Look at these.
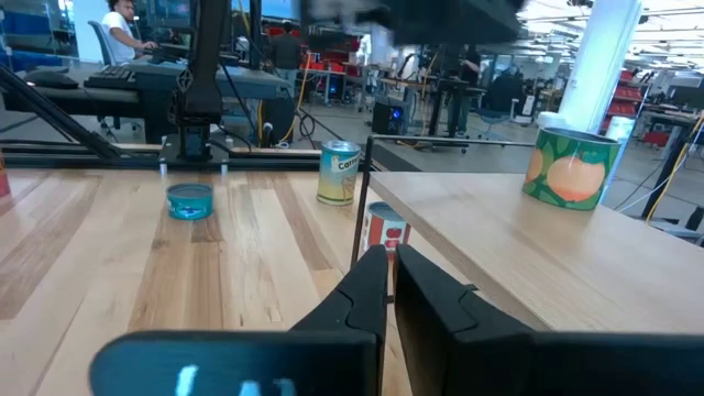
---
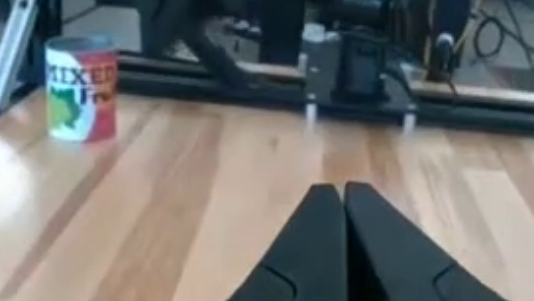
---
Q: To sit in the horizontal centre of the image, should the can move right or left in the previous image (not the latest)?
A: Right.
